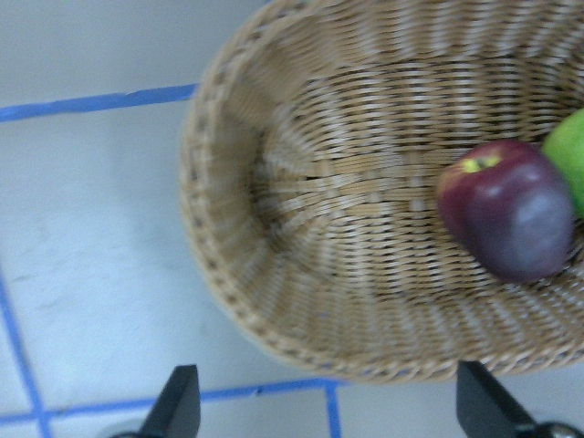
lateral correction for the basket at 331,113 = right
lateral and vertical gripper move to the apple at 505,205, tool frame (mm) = 106 to the right, 58 up
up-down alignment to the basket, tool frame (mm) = 116 up
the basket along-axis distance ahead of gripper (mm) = 141
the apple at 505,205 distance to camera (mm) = 236
